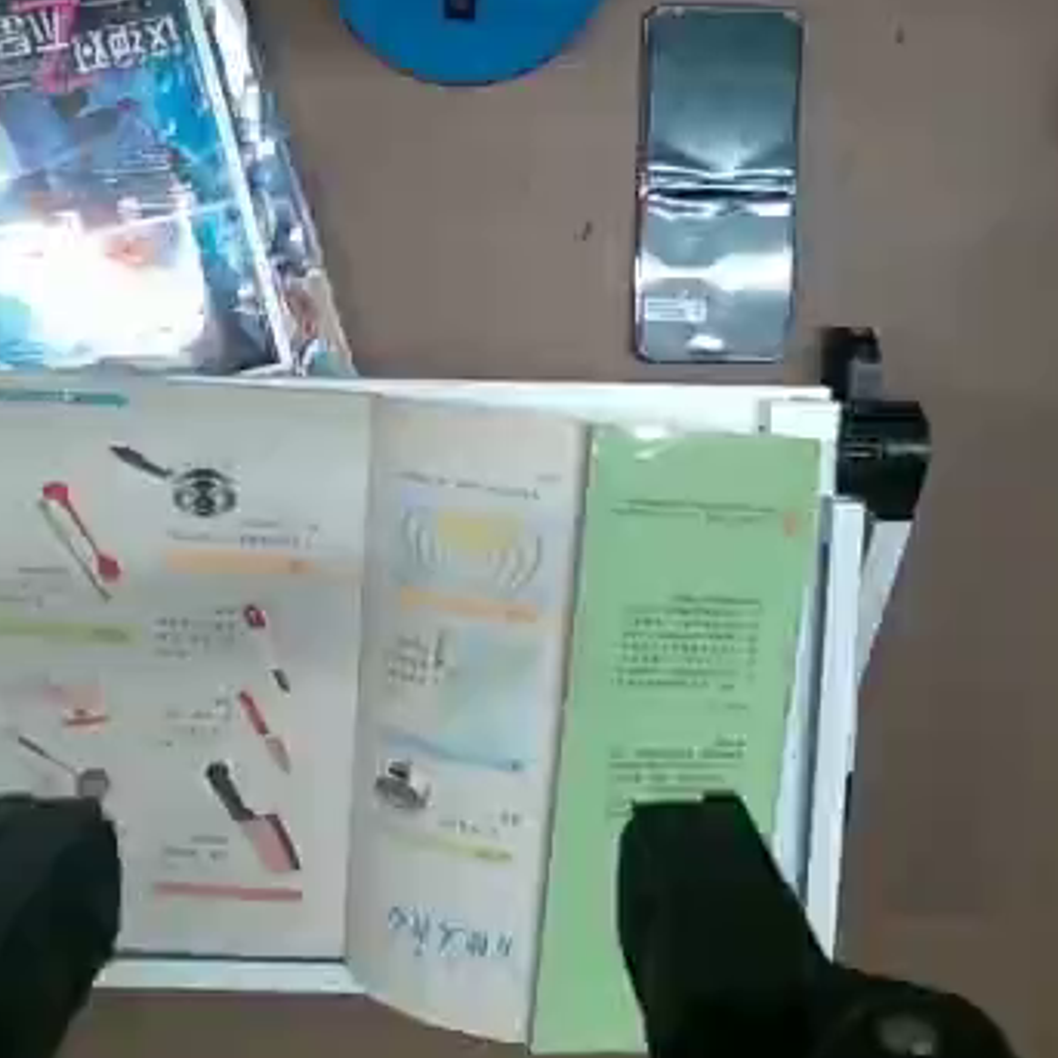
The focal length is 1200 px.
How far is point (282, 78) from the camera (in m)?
0.569
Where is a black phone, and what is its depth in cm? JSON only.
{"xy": [723, 66], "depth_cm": 56.0}
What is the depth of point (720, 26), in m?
0.558
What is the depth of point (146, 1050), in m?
0.640
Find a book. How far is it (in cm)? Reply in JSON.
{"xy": [365, 655], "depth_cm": 47.1}
